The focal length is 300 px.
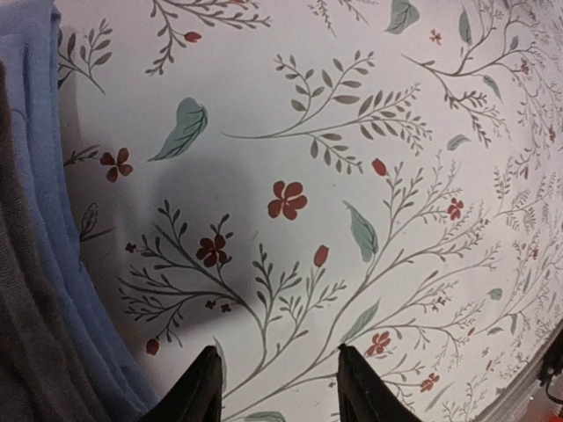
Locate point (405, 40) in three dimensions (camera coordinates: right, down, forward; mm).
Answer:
(67, -89, 133)

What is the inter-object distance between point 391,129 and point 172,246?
0.363 feet

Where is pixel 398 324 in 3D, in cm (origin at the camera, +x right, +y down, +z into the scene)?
(6.6, 6.5, 14.9)

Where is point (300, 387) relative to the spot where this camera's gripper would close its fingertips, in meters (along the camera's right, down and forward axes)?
(0.011, 0.040, 0.040)

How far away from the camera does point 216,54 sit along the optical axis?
0.349 feet

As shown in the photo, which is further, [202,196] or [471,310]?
[471,310]

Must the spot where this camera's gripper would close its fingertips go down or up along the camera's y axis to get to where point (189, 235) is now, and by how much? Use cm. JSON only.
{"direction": "up", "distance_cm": 4.1}

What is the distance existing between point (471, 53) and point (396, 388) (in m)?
0.222

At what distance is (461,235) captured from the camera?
158 millimetres

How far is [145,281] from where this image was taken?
0.350 ft

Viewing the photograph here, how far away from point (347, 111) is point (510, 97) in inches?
6.09

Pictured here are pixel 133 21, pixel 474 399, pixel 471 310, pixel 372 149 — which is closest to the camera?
pixel 133 21

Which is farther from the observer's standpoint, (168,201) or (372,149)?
(372,149)

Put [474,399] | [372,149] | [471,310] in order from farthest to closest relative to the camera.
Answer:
[474,399], [471,310], [372,149]

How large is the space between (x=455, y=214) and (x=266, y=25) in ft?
0.465

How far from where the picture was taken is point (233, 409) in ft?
0.405

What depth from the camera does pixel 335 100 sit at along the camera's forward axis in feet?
0.406

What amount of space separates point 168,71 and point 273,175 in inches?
2.30

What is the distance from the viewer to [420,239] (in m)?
0.147

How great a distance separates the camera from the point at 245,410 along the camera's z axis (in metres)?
0.126

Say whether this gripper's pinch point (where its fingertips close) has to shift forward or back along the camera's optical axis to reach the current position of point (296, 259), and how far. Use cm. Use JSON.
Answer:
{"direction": "forward", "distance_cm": 3.1}

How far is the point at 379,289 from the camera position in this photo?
14.1 centimetres

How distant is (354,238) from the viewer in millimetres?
133

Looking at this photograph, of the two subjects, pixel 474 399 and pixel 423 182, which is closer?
pixel 423 182

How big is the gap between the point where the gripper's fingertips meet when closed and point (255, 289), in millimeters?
34

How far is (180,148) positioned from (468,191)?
0.160 metres

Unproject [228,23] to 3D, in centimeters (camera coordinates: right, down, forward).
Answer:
(-2.1, -7.5, 10.6)
